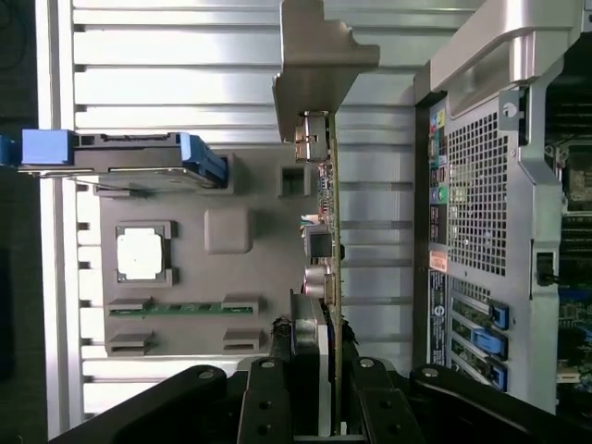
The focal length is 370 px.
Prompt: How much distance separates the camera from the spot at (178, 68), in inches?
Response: 14.5 inches, roughly.

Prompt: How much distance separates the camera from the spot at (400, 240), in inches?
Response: 14.9 inches, roughly.

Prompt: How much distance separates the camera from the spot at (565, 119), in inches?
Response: 14.0 inches, roughly.

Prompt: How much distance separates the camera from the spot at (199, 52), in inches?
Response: 14.5 inches, roughly.

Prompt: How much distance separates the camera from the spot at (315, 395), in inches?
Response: 4.5 inches, roughly.

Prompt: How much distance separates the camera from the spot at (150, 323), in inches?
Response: 14.5 inches, roughly.

